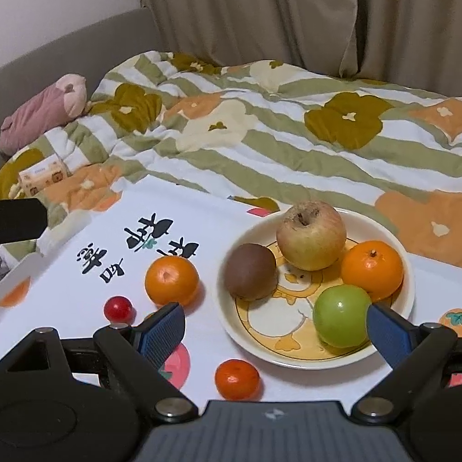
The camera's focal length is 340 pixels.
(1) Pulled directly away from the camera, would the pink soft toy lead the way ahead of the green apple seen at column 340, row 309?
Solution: Yes
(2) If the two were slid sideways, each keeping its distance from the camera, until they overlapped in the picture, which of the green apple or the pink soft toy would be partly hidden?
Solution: The pink soft toy
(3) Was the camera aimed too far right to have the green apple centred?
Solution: No
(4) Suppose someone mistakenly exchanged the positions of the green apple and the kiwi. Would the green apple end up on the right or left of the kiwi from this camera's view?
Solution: Left
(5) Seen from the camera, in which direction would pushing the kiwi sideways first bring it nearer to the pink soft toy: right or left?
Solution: Left
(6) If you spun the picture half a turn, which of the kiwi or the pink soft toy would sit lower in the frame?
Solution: The pink soft toy
